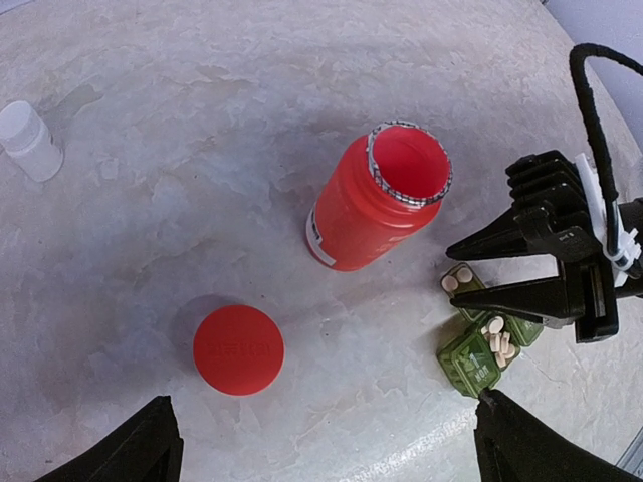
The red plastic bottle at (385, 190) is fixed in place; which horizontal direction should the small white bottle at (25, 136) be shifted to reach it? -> right
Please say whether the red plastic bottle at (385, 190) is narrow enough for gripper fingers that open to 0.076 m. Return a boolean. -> True
